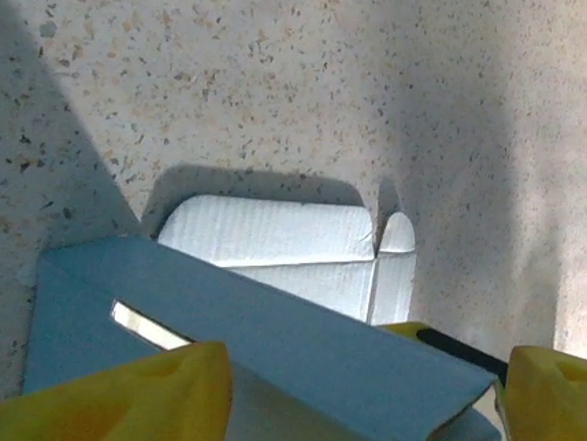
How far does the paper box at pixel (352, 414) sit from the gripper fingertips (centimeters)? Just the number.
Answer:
0.8
